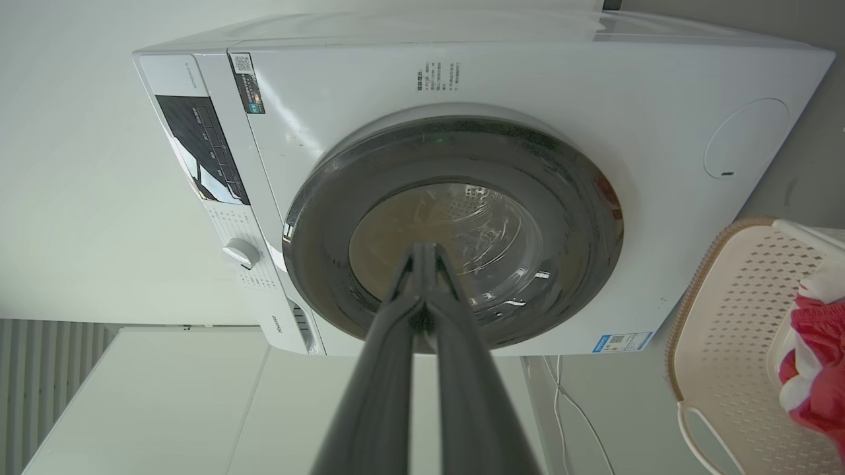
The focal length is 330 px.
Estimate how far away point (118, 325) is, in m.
1.63
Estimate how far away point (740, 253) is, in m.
0.40
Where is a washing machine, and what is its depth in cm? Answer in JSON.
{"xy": [544, 137], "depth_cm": 34.4}
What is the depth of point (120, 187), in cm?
111.8
